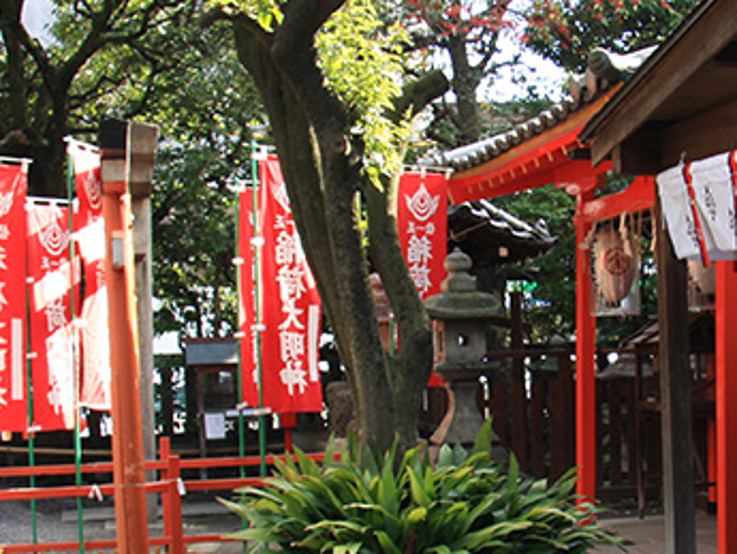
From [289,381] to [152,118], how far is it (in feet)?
28.9

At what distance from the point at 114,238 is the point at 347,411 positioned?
5571mm

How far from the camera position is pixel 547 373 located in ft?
45.3

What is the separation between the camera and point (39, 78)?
1995cm

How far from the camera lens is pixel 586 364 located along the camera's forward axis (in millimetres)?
11637

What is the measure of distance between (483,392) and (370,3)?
436 cm

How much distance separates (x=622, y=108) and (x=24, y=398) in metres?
6.75

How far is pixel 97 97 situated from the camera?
1996 centimetres

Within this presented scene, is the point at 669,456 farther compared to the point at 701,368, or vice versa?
the point at 701,368

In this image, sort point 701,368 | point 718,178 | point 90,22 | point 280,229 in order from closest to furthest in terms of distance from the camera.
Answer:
1. point 718,178
2. point 280,229
3. point 701,368
4. point 90,22

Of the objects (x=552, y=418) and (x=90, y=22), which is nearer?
(x=552, y=418)

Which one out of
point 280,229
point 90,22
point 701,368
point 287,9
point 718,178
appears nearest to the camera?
point 718,178

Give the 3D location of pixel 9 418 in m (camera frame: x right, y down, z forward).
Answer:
(-3.05, 1.22, 11.80)

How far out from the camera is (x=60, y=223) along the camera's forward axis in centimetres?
1205

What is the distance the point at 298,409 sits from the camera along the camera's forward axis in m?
11.7

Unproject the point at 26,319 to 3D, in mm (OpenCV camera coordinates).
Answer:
(-2917, 375, 11861)

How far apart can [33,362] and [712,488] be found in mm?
6365

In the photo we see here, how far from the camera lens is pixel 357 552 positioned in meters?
6.91

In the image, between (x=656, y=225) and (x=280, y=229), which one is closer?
(x=656, y=225)

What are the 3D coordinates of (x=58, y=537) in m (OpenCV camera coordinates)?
(-3.34, 2.85, 14.88)

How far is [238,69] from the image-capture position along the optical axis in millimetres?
18772

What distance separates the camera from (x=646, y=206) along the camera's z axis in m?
10.1

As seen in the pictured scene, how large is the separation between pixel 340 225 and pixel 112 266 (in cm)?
221
